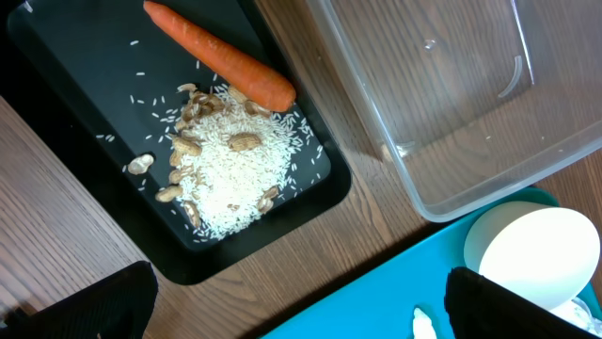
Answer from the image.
### Relative to the gripper, how far over to the left or right is the teal tray at [367, 311]? (Unit: cm) Roughly is fine. Answer in a sentence.
The left/right displacement of the teal tray at [367, 311] relative to the tool tip is 7 centimeters right.

### Which way is the white bowl at [531, 245] from the fingertips, left or right, and how far? (Unit: cm) Roughly is fine. Answer in a sentence.
Compared with the fingertips, the white bowl at [531, 245] sits off to the side by 22 centimeters right.

### You're trying to reach the black tray at [71, 37]. Move left or right? Answer in a sentence.
Compared with the jaws, the black tray at [71, 37] is off to the left.

### What offset, measured in the gripper's frame, separates the fingertips from the carrot at [266, 88]? (Unit: cm) Roughly is fine. Answer in a sentence.
The arm brings its fingertips to the carrot at [266, 88] by translating the gripper 3 centimeters left, 2 centimeters up and 17 centimeters forward.

### Need depth of the black tray at [71, 37] from the camera. (Unit: cm) Roughly is fine. Answer in a sentence.
The camera sees the black tray at [71, 37] at a depth of 24 centimeters.

### camera image wise should i go up or down to be aiming at the black tray at [71, 37]
Answer in a sentence.
In the wrist camera image, pointing straight at the black tray at [71, 37] requires the gripper to move up.

### in my own camera frame should I move up or down so I'm pointing straight at the teal tray at [367, 311]
Answer in a sentence.
Per the wrist feed, pointing the jaws at the teal tray at [367, 311] needs a move down.

